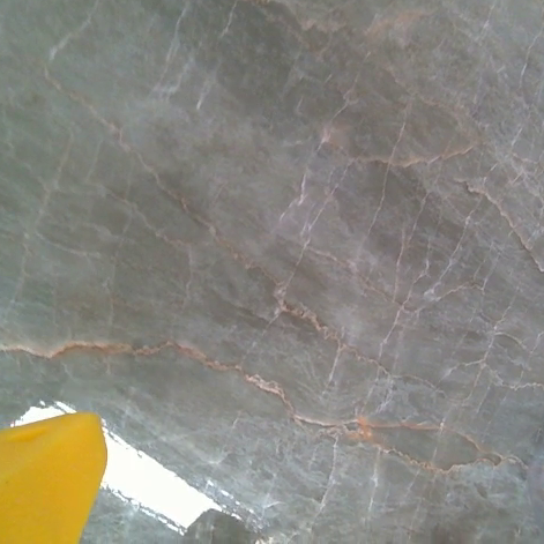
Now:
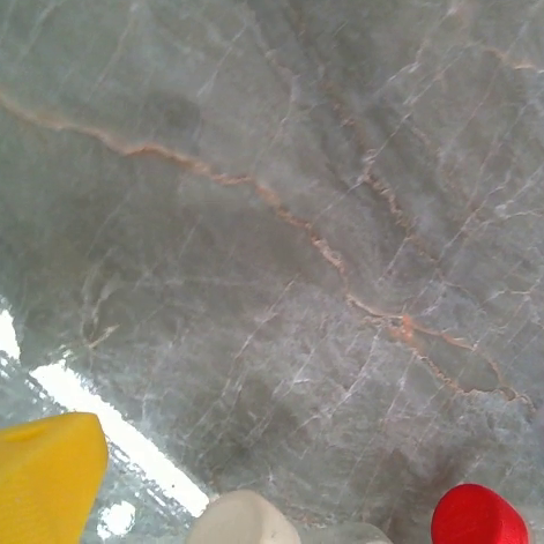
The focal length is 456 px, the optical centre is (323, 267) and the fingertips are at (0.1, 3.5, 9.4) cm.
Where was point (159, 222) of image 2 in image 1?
[96, 404]
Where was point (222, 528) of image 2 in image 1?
out of view
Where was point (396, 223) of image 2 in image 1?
[325, 338]
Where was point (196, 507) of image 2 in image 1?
out of view
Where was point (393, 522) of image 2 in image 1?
out of view
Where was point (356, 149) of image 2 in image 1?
[266, 286]
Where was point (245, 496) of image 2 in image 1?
out of view
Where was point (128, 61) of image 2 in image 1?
[34, 280]
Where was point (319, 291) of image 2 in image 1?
[265, 421]
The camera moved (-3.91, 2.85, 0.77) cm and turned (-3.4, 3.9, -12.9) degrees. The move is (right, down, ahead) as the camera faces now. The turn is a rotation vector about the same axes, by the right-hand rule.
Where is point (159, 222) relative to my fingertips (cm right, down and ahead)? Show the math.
In image 1: (96, 404)
Lens distortion: small
Corrected for the turn = (96, 404) rotated by (3.4, -3.9, 12.9) degrees = (36, 321)
Parallax in x = 36 - 159 = -123 px
Pixels from centre = 36 - 323 = -287 px
Depth = (focal length · move right - pixels from centre · move ahead) / parallax = (456 · (-3.91) - (-287) · 0.77) / (-123) = (-1782.96 - (-220.99)) / (-123) = -1561.97 / (-123) = 12.7 cm
Right of the camera = (x - centre x) · depth / focal length = (159 - 323) · 12.7 / 456 = -4.6 cm
Down from the camera = (y - centre y) · depth / focal length = (222 - 267) · 12.7 / 456 = -1.3 cm
Offset = (right, down, depth) - fingertips = (-4.6, -1.3, 12.7) - (0.1, 3.5, 9.4) = (-4.7, -4.8, 3.3) cm
Between the fingers? no
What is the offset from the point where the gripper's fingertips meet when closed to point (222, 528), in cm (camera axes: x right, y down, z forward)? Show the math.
In image 1: out of view, so can't triangulate
Estimated depth ≈ 12.5 cm
Right of the camera = (x - centre x) · depth / focal length = (222 - 323) · 12.5 / 456 = -2.8 cm
Down from the camera = (y - centre y) · depth / focal length = (528 - 267) · 12.5 / 456 = 7.2 cm
Offset = (right, down, depth) - fingertips = (-2.8, 7.2, 12.5) - (0.1, 3.5, 9.4) = (-2.9, 3.7, 3.1) cm
Between the fingers? no
